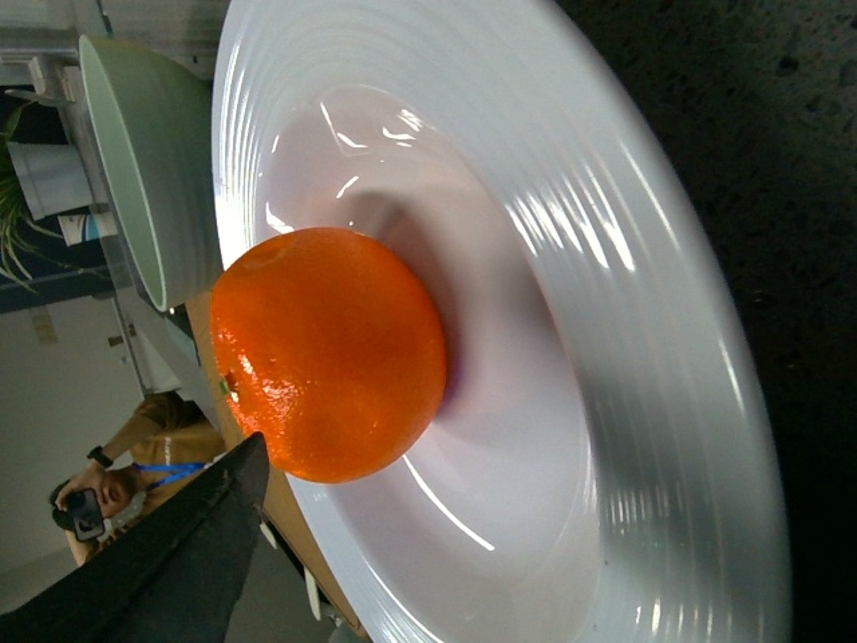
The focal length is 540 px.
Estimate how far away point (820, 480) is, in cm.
8.5
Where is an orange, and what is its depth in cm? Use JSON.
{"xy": [328, 334], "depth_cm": 13.0}
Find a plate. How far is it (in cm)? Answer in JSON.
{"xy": [492, 548], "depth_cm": 15.6}
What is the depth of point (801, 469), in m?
0.087
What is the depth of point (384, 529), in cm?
19.2
